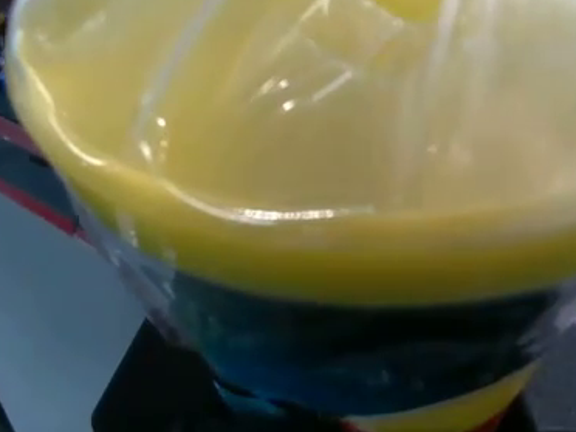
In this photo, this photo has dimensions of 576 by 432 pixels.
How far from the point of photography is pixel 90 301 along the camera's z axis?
124.8 cm

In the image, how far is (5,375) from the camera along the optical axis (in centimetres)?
122.1

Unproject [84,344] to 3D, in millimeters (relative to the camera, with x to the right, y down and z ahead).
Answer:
(-473, 298, 1207)

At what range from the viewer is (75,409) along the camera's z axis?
1145 millimetres

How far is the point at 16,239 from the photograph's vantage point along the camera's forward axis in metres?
1.383

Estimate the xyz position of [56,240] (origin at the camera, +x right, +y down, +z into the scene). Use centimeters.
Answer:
(-60.3, 6.4, 134.5)

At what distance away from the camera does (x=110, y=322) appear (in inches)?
47.70

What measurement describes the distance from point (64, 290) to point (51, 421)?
30.2 centimetres

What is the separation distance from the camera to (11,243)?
1381mm

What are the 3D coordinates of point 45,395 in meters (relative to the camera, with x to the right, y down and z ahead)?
(-0.546, 0.404, 1.175)

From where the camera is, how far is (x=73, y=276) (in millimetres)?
1291

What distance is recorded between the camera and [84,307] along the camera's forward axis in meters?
1.245

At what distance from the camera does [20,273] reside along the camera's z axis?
1.333 m
